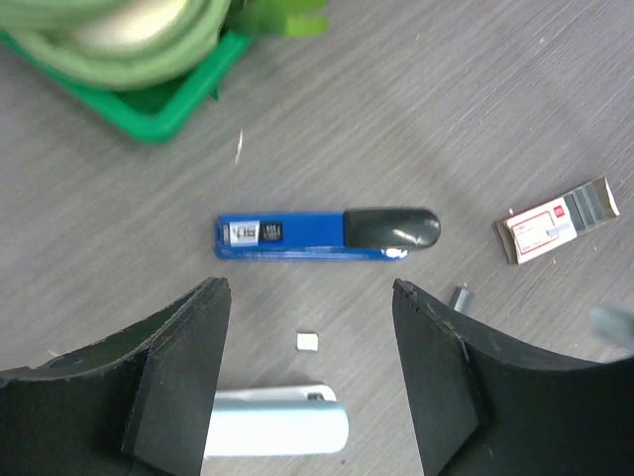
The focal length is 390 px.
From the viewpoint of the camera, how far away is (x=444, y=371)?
9.1cm

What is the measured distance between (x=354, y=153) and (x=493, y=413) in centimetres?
26.4

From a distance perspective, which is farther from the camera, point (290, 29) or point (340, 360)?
point (340, 360)

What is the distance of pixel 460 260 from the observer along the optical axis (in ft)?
1.07

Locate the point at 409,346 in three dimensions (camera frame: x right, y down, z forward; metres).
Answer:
(0.029, 0.033, 0.122)

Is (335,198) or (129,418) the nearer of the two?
(129,418)

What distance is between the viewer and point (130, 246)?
0.27 meters

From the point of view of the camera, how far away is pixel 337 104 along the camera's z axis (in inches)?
12.27

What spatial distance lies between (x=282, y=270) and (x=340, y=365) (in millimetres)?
84

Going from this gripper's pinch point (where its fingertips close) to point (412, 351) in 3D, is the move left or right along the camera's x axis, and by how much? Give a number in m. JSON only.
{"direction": "right", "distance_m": 0.032}

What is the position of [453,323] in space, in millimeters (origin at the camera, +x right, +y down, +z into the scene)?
(34, 21, 96)

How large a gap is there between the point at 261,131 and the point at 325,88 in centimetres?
6.4

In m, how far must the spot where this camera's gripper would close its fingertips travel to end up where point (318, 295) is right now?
0.15

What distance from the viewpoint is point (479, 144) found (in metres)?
0.34

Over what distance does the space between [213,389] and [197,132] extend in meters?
0.21

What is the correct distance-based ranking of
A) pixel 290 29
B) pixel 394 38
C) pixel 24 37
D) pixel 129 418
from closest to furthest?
pixel 129 418, pixel 24 37, pixel 290 29, pixel 394 38

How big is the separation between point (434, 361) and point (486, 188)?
0.909 ft

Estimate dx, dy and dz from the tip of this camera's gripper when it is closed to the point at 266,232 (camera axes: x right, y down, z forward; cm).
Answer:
(-2.9, -2.3, 9.8)

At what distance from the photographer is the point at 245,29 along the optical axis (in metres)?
0.23

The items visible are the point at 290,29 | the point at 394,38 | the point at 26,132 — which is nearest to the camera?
the point at 290,29

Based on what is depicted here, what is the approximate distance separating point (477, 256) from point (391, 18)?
0.22 m

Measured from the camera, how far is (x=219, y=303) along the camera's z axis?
0.13m

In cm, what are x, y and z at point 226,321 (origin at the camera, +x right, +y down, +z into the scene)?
(-3.4, 3.1, 14.6)

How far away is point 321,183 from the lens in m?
0.30

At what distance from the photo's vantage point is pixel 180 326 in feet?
0.32

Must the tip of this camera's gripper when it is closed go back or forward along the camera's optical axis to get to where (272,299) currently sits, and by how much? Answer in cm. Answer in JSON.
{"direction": "forward", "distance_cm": 13.6}

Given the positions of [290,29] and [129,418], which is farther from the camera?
[290,29]
